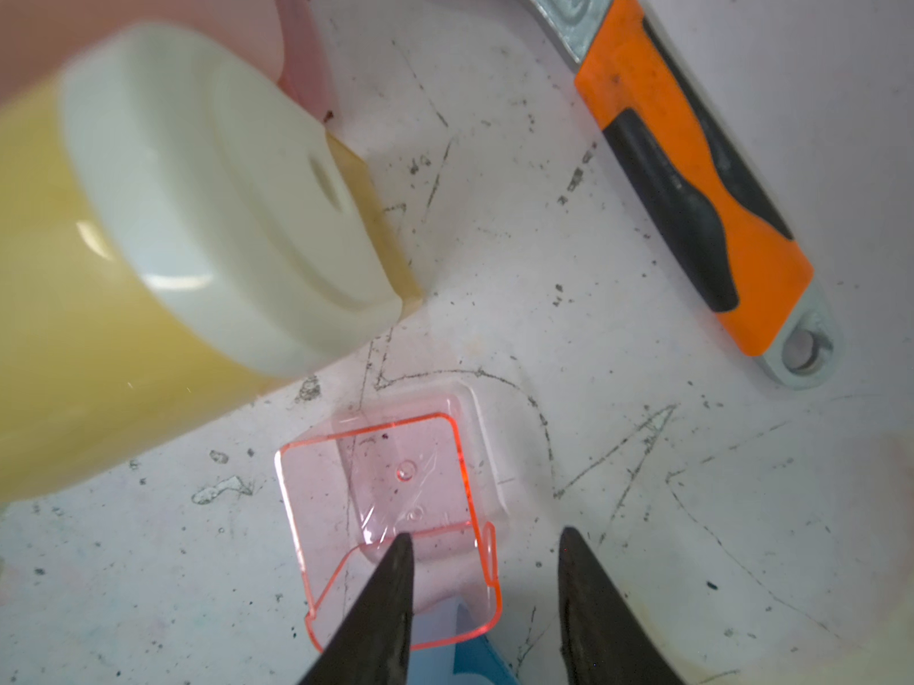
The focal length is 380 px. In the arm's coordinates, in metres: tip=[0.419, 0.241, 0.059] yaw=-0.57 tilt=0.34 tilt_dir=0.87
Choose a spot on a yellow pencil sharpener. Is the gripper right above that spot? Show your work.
Yellow pencil sharpener: pixel (27, 327)
Spot straight below the gripper: (478, 474)
Offset right in the picture ~ -0.053 m
Offset up in the picture ~ 0.057 m
Picture right, in the arm's axes = (cos(yaw), sin(yaw)) = (cos(-0.57), sin(-0.57)) = (0.842, -0.540)
Picture up, in the arm's axes = (-sin(yaw), cos(yaw)) = (0.540, 0.842)
Move = offset right * picture right + offset up * picture up = -0.053 * (0.842, -0.540) + 0.057 * (0.540, 0.842) = (-0.014, 0.077) m
Target = tip + move = (0.419, 0.241) + (-0.014, 0.077) = (0.405, 0.318) m
Distance to move = sqrt((-0.014)**2 + 0.077**2) = 0.078 m
Lined up (within 0.02 m)? 0.078 >= 0.02, so no
